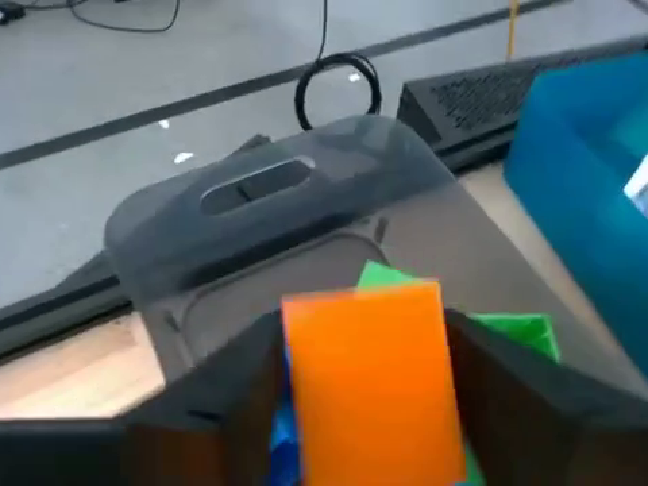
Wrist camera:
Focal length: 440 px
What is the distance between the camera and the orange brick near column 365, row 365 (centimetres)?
8.3cm

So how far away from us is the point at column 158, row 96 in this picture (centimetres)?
159.0cm

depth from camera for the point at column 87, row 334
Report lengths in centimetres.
22.3cm

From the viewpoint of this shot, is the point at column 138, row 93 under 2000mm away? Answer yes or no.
yes

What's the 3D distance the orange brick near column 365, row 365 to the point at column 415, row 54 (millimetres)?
1928mm

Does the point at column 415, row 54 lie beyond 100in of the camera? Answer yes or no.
no

